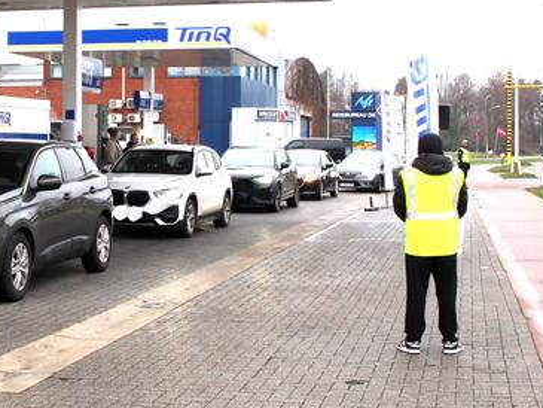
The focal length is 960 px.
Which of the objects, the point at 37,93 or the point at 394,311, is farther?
the point at 37,93

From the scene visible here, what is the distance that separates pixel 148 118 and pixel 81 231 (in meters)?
24.9

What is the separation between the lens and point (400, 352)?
7984mm

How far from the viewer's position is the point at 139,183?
52.9 feet

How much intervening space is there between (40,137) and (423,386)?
14.6m

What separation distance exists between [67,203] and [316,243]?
6036 mm

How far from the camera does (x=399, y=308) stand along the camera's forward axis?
33.2ft

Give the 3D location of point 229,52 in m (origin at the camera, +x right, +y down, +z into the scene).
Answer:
(-1.56, -5.68, 36.15)

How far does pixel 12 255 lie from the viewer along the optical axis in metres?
9.58

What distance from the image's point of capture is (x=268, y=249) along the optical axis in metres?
15.2

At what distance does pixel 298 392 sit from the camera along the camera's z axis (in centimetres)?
665

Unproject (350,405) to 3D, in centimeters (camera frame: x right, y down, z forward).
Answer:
(48, 127, 637)

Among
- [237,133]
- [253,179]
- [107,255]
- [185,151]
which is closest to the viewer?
[107,255]

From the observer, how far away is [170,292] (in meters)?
10.7

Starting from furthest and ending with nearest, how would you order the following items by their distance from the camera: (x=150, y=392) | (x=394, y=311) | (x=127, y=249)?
(x=127, y=249)
(x=394, y=311)
(x=150, y=392)

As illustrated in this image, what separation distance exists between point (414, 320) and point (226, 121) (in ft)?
149

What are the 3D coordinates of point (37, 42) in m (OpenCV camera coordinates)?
(-8.47, -5.86, 34.11)

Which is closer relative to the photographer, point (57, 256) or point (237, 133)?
point (57, 256)

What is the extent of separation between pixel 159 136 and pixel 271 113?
409 inches

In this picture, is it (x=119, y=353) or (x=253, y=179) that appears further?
(x=253, y=179)

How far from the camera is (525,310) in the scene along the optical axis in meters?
10.1

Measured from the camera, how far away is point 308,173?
28.1 m

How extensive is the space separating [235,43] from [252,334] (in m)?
26.3
